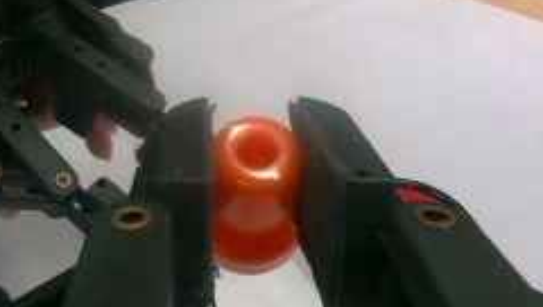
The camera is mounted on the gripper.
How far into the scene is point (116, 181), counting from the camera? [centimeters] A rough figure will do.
approximately 30 centimeters
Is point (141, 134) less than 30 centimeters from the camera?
yep
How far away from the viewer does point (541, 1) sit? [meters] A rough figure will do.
approximately 0.51 meters
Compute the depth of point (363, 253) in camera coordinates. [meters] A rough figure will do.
approximately 0.07 meters
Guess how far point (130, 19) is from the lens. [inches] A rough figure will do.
approximately 19 inches
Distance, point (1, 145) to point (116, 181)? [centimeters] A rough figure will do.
approximately 15 centimeters
